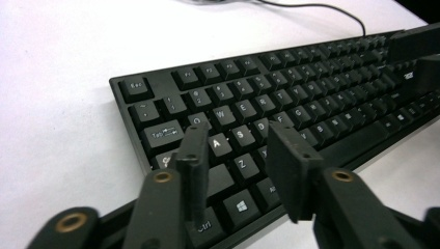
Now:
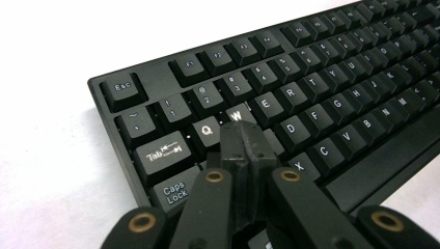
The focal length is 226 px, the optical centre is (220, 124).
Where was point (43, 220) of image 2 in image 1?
[64, 179]
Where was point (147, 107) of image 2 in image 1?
[154, 101]
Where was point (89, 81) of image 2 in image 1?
[110, 80]
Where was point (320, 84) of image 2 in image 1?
[286, 98]
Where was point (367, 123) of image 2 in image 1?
[320, 129]
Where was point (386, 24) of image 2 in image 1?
[340, 60]
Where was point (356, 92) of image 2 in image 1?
[313, 106]
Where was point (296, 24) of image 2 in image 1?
[270, 54]
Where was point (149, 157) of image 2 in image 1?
[154, 135]
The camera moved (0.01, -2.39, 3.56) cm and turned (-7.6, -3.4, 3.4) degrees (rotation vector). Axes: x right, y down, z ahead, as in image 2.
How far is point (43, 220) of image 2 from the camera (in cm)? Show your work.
In image 1: (64, 179)
Lens distortion: small
Without the rotation = (64, 179) rotated by (7.6, 3.4, -3.4) degrees = (89, 155)
Shift in y = 155 − 220 = -65 px
Pixels from centre = 155 − 124 = 31 px
Depth = (focal length × move down − pixels from centre × move ahead) / shift = (226 × (-2.39) − 31 × 3.56) / (-65) = (-540.14 − 110.36) / (-65) = -650.5 / (-65) = 10.0 cm
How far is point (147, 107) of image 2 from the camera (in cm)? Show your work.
In image 1: (154, 101)
Lens distortion: small
Without the rotation = (154, 101) rotated by (7.6, 3.4, -3.4) degrees = (165, 74)
Shift in y = 74 − 107 = -33 px
Pixels from centre = 74 − 124 = -50 px
Depth = (focal length × move down − pixels from centre × move ahead) / shift = (226 × (-2.39) − (-50) × 3.56) / (-33) = (-540.14 − (-178)) / (-33) = -362.14 / (-33) = 11.0 cm
